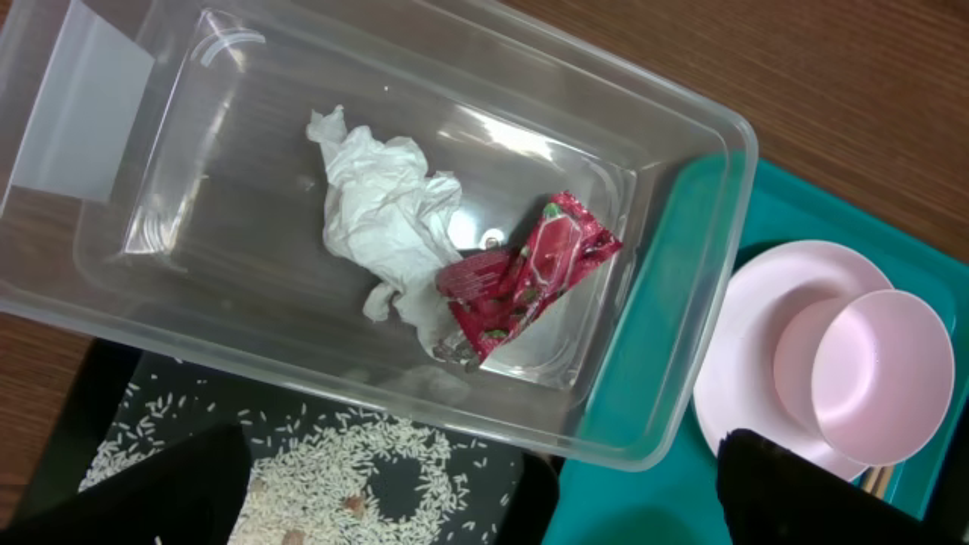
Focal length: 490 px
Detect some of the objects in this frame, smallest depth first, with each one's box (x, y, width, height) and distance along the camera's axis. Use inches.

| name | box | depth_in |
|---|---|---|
| crumpled white tissue | [307, 106, 155, 251] | 10.3 |
| clear plastic bin | [0, 0, 757, 469] | 11.2 |
| red snack wrapper | [436, 192, 185, 176] | 11.3 |
| black tray | [14, 341, 545, 202] | 13.2 |
| teal tray | [545, 160, 424, 385] | 14.1 |
| pink plate | [693, 241, 199, 239] | 14.1 |
| pink cup | [774, 289, 180, 177] | 14.8 |

